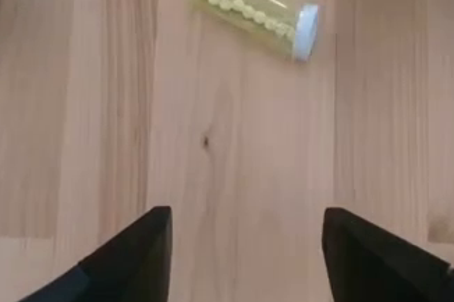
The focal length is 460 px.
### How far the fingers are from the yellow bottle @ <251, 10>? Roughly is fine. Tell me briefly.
6 inches, roughly.

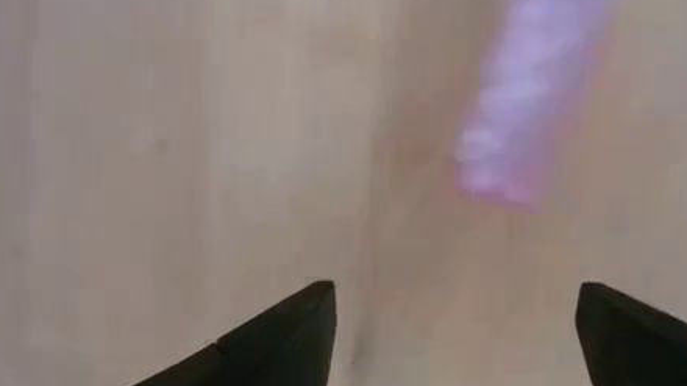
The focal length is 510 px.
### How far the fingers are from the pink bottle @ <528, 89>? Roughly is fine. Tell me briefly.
3 inches, roughly.

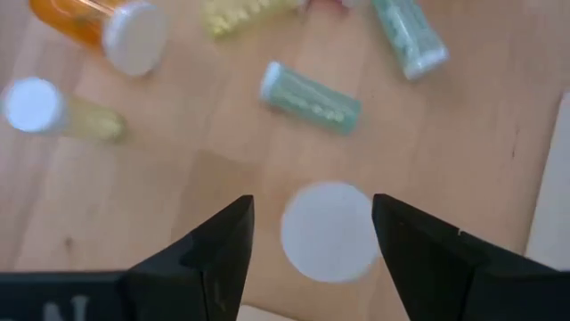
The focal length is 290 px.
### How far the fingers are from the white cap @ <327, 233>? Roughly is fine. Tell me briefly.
1 inch, roughly.

